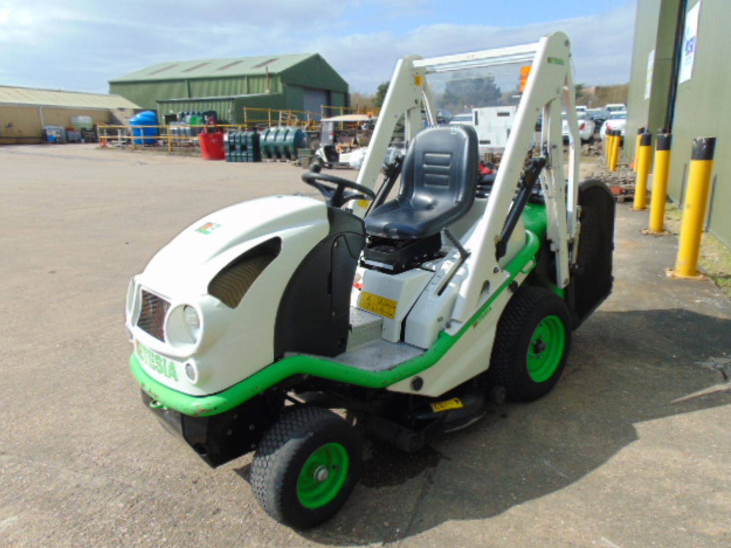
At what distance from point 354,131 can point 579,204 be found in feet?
75.4

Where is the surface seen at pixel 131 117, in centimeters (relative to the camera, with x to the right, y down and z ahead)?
(-1878, -1259, 4649)

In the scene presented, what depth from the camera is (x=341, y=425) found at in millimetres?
2518

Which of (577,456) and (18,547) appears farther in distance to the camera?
(577,456)

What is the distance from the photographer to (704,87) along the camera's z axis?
323 inches

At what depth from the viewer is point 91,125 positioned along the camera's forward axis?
146 feet

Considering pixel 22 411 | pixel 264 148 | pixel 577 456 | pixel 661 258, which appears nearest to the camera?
pixel 577 456

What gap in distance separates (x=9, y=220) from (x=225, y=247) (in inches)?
350

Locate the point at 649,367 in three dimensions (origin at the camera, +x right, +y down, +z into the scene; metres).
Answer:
(1.91, 0.63, 3.87)

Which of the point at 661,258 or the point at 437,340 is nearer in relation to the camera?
the point at 437,340

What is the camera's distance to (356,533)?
249 centimetres

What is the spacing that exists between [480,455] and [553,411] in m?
0.68

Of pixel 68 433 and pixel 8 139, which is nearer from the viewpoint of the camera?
pixel 68 433

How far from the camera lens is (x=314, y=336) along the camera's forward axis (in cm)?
264

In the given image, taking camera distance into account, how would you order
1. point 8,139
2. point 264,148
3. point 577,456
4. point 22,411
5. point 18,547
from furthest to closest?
1. point 8,139
2. point 264,148
3. point 22,411
4. point 577,456
5. point 18,547

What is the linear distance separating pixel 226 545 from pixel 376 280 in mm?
1488

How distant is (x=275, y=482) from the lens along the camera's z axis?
233 centimetres

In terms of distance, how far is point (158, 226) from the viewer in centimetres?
908

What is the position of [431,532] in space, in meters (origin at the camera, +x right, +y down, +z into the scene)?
(0.28, 1.10, 2.46)

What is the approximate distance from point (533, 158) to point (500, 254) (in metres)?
0.63

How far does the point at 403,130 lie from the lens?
438cm

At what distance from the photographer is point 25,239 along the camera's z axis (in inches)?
318

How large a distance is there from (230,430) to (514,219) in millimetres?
1875
